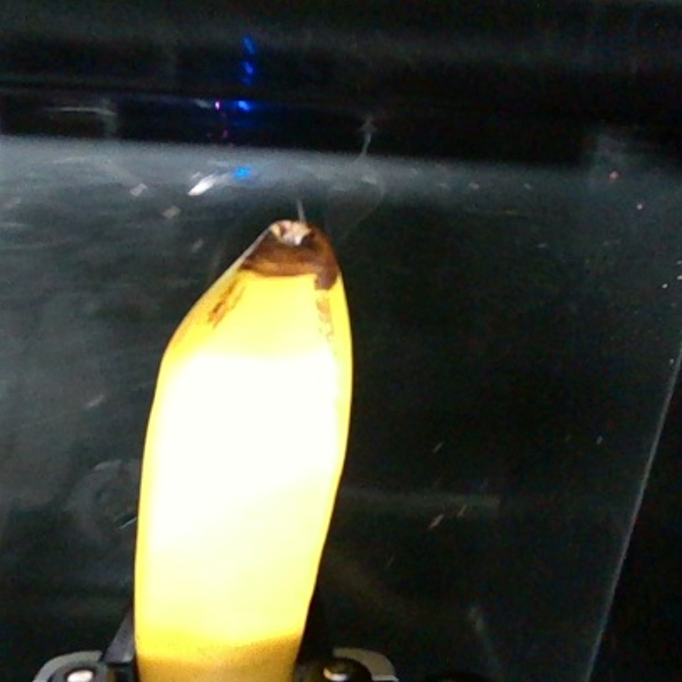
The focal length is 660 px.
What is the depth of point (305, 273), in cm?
11.0
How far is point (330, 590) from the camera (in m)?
0.200
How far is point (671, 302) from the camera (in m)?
0.168
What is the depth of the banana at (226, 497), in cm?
11.5
